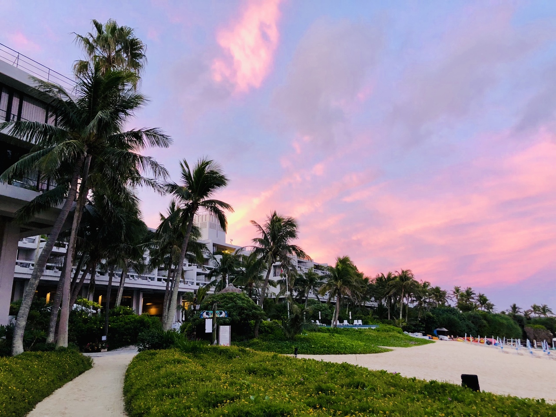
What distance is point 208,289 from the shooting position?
127 ft

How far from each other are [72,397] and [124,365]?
736 centimetres

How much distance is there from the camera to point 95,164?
16.7 metres

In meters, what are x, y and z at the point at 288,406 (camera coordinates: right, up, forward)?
(0.17, -3.13, 5.69)

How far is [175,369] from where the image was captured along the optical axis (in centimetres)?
954

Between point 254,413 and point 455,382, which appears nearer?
point 254,413

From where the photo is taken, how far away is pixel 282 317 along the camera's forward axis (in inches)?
968

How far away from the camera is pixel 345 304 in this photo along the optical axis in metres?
64.8

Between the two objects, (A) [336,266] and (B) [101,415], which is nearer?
(B) [101,415]

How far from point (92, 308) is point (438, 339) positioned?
43.6m

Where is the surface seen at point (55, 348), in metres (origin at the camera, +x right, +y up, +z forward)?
(-9.09, -5.71, 14.73)

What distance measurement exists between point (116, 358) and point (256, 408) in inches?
650

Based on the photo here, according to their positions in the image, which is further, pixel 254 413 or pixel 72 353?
pixel 72 353

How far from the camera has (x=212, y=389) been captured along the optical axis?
703 cm

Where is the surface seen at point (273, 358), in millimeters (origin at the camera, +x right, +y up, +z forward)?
(-145, -5285, 12680)

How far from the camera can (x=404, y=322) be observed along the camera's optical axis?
5184 cm

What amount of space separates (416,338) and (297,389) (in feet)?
125

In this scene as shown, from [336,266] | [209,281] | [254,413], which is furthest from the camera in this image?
[209,281]

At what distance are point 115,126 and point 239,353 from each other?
36.2 feet

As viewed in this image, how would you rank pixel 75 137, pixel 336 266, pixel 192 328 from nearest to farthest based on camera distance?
pixel 75 137 < pixel 192 328 < pixel 336 266

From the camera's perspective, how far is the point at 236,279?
39.2 metres

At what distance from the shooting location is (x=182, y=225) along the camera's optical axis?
22.0 meters

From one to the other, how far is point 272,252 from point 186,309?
15328 millimetres
